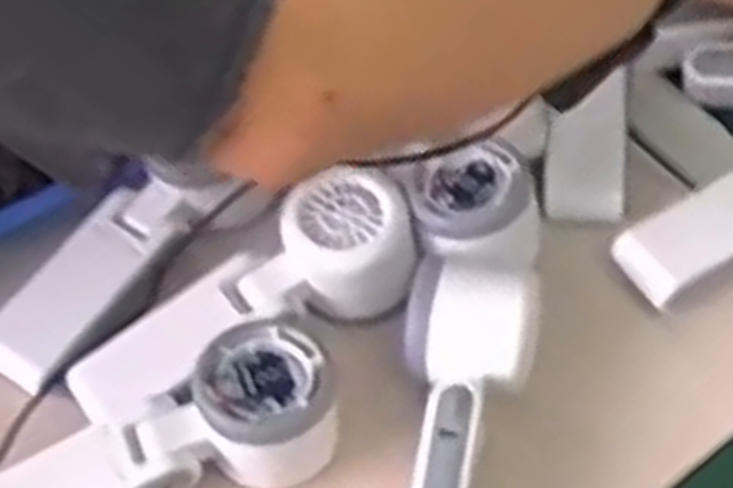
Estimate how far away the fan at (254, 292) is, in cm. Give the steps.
Edge pixels: (67, 374), (412, 232)
Real size ≈ 17.1 cm
Size in the image = √((412 - 67)² + (374 - 232)²) = 373 px
Focal length ≈ 1300 px
Distance from the camera = focal length · real size / size in the image = 1300 · 17.1 / 373 = 59.6 cm
